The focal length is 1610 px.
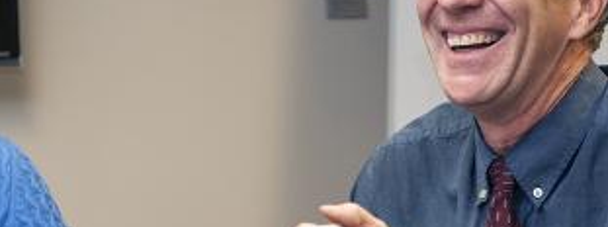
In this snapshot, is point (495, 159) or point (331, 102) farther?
point (331, 102)

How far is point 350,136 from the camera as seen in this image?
3370 mm

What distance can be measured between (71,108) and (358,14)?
0.62 metres

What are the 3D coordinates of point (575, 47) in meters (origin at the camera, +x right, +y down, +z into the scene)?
(0.25, -0.06, 1.48)

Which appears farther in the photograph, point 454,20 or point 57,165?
point 57,165

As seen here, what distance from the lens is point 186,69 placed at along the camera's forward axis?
3237 millimetres

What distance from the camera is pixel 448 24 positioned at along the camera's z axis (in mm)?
1447

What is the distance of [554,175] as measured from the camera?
1.44 m

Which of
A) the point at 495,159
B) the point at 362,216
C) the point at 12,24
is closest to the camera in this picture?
the point at 362,216

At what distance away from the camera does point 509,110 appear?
148cm

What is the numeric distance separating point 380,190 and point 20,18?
1.67m

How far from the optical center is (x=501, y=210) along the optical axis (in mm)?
1468

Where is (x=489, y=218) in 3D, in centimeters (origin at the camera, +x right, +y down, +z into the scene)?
(17, 10, 148)

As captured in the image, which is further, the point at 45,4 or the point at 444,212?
the point at 45,4

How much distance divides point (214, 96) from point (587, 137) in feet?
6.15

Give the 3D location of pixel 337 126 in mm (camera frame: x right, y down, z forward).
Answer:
(69, 26, 3358)

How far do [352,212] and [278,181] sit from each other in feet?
6.79

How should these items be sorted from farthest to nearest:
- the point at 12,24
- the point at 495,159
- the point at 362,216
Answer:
the point at 12,24, the point at 495,159, the point at 362,216

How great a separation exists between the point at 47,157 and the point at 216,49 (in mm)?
402

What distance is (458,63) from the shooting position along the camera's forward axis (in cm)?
144

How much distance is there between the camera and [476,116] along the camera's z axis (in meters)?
1.52

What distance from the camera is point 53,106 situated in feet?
10.4

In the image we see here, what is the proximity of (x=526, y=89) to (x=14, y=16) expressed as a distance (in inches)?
67.8
